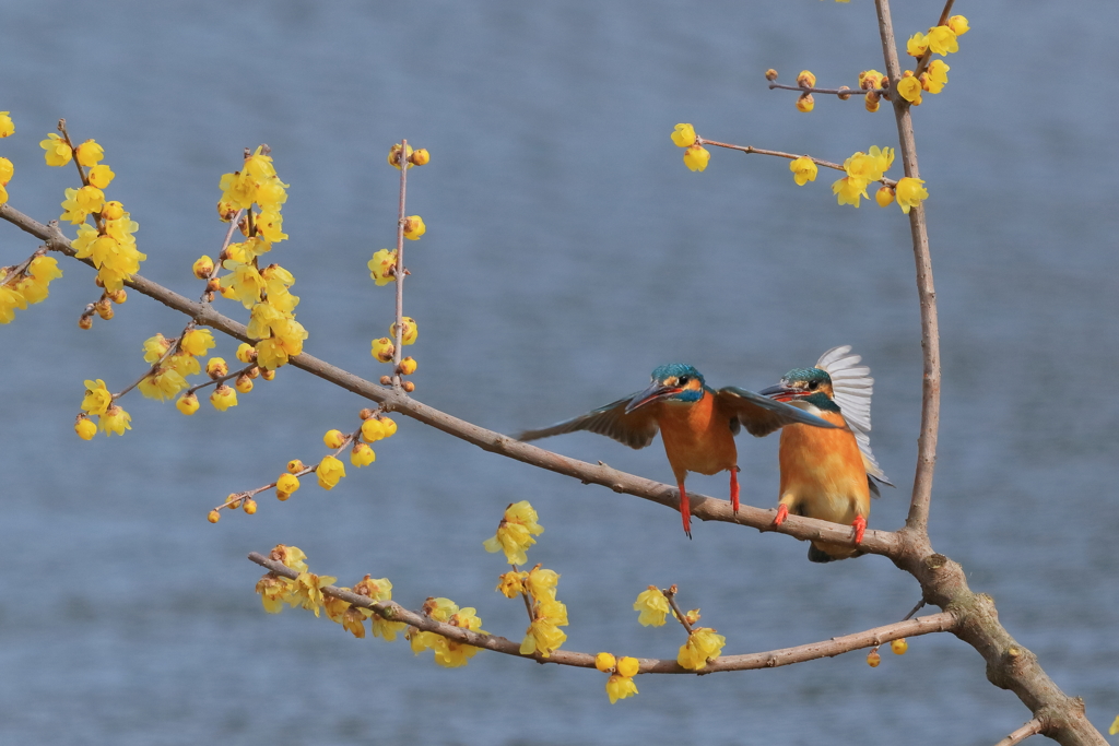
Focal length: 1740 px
Query: Is the kingfisher located at (687, 425) further back in the scene than the yellow blossom cluster located at (246, 260)? Format: JSON
Result: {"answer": true}
Query: Which is more close to camera, point (259, 317) or point (906, 75)? Format: JSON
Result: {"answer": "point (259, 317)"}
Query: whats closer to the camera point (846, 495) or point (650, 610)
Format: JSON
Result: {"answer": "point (650, 610)"}
Query: What's the length of the vector from the thick branch located at (646, 663) to the kingfisher located at (687, 425), in feet? Format: JSON
Result: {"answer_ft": 0.6}
